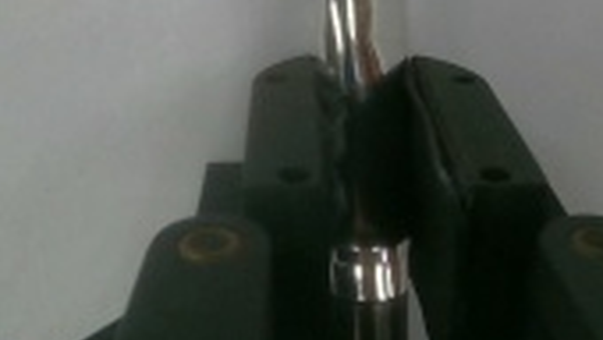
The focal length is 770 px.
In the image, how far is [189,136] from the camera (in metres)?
0.110

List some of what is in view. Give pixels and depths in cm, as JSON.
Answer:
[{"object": "thick makeup brush", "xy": [356, 5], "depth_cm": 8.9}]

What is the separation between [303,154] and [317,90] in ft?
0.051

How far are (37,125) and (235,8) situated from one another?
0.033 meters

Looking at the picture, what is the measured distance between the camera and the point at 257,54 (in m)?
0.108

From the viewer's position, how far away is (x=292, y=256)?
7.2cm

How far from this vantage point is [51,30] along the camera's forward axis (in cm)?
10.6

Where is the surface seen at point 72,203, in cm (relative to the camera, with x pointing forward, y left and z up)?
(11.2, 3.3, -0.5)

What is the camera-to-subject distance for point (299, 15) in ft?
0.353

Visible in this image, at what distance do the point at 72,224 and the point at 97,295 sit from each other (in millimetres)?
11

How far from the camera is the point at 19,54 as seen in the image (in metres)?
0.106

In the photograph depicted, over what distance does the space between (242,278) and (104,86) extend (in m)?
0.054

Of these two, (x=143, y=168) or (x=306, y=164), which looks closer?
(x=306, y=164)

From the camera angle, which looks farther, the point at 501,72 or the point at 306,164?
the point at 501,72

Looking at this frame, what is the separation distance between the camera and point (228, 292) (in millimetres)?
62

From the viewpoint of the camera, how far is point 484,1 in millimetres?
109

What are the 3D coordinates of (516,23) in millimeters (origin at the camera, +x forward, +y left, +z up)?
(110, -31, 21)
